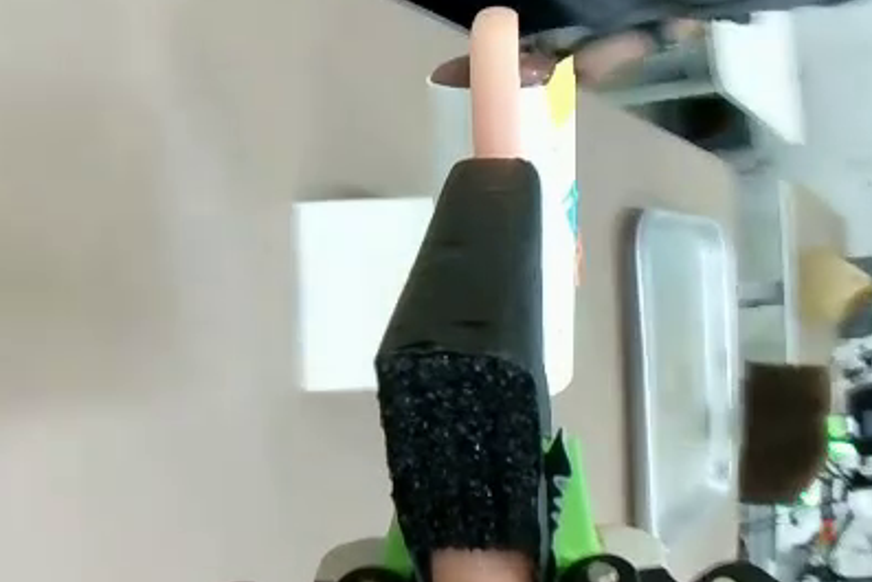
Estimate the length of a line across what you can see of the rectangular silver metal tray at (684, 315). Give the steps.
Real size ≈ 36.9 cm
Edges: (684, 216), (684, 534)
Size in the image = 534 - 216 = 318 px
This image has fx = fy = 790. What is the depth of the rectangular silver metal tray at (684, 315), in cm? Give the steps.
Distance = focal length · real size / size in the image = 790 · 36.9 / 318 = 91.7 cm
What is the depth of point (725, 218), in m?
1.101
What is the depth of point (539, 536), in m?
0.102
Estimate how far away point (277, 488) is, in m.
0.404
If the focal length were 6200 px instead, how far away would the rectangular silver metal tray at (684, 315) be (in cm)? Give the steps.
Distance = focal length · real size / size in the image = 6200 · 36.9 / 318 = 719.4 cm
